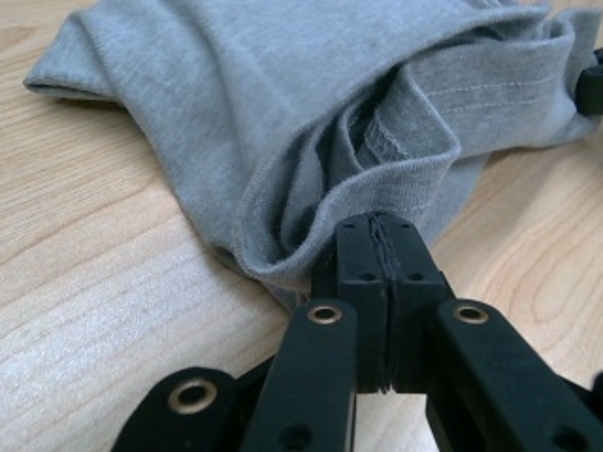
So how far away from us is the cloth at [262, 85] in this picture? (Unit: centimetres) -> about 12.0cm
I need to know: is the spot at pixel [296, 123] over 6cm from the camera? Yes or no? -> yes
Which is the more distant of the spot at pixel [432, 132] and the spot at pixel [55, 134]? -> the spot at pixel [55, 134]
Along the viewing direction, how far away is the bunched hem at [396, 185]? (Unit: centimetres) -> about 10.5cm
How far is the bunched hem at [396, 185] from the spot at pixel [19, 379]? (Unit: centimetres) -> about 11.0cm
